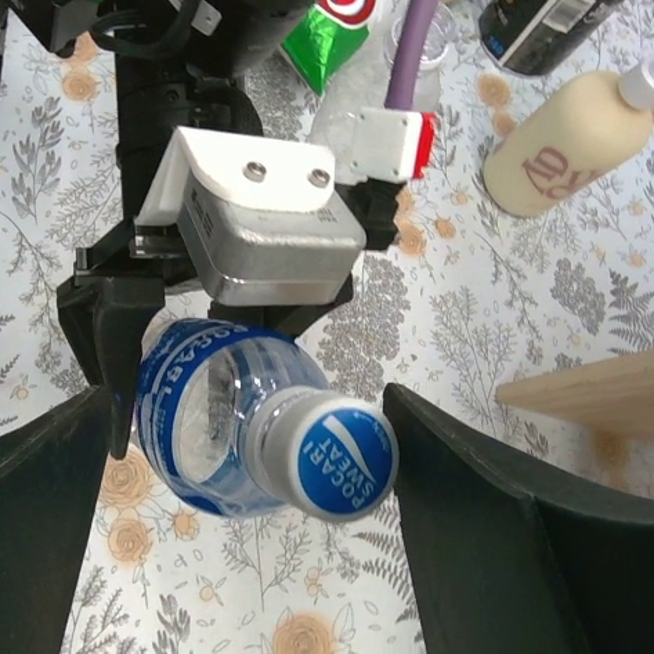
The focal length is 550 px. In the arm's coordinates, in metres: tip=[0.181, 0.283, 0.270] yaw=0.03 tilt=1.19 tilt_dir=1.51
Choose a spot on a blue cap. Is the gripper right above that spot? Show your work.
Blue cap: at (331, 461)
Where the gripper would land: (243, 400)
Error right in the picture ≈ 0.014 m
Error up in the picture ≈ -0.018 m
Picture right, in the arm's axes = (cos(yaw), sin(yaw)) = (cos(0.03), sin(0.03)) = (1.000, 0.030)
Picture up, in the arm's axes = (-sin(yaw), cos(yaw)) = (-0.030, 1.000)
Move = error right × picture right + error up × picture up = 0.014 × (1.000, 0.030) + (-0.018) × (-0.030, 1.000) = (0.015, -0.018) m
Goal = tip + move = (0.181, 0.283) + (0.015, -0.018) = (0.196, 0.265) m
Length of the move = √(0.015² + (-0.018)²) = 0.023 m
Lined up (within 0.02 m)? 0.023 ≥ 0.02, so no
